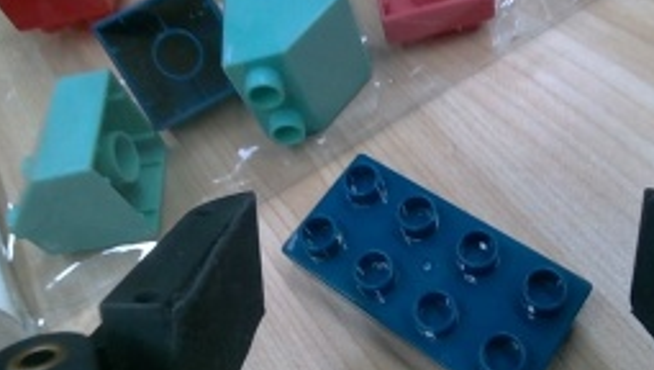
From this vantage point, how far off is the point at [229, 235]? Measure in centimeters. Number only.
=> 8.4
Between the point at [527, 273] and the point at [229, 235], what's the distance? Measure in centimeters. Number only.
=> 6.1
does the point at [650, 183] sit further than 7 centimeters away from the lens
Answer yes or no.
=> yes
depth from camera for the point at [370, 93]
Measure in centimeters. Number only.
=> 16.0
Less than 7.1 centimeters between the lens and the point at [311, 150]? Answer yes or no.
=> no
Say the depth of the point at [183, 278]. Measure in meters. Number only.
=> 0.072
